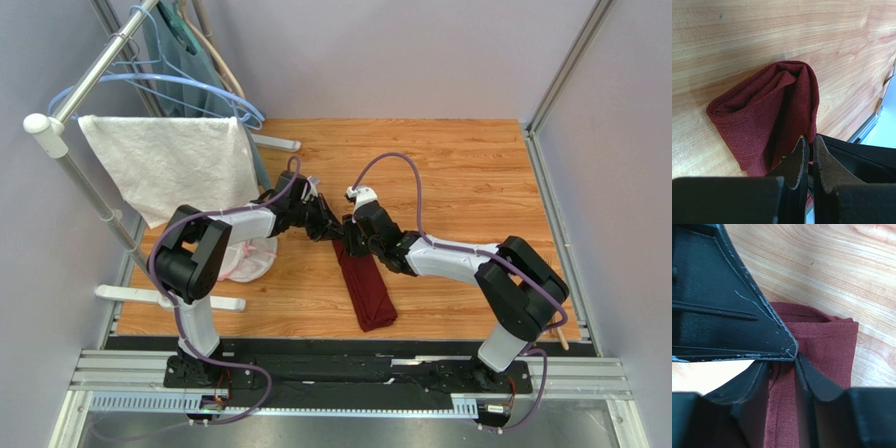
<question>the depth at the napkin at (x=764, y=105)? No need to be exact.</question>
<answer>151 mm</answer>
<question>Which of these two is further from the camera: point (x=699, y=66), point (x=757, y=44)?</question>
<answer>point (x=757, y=44)</answer>
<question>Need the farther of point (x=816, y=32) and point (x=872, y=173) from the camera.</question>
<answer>point (x=816, y=32)</answer>
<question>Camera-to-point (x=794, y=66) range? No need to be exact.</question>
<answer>168 mm</answer>
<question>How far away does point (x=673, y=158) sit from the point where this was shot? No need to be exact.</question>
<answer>142 mm</answer>
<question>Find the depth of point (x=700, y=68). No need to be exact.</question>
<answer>127 mm</answer>
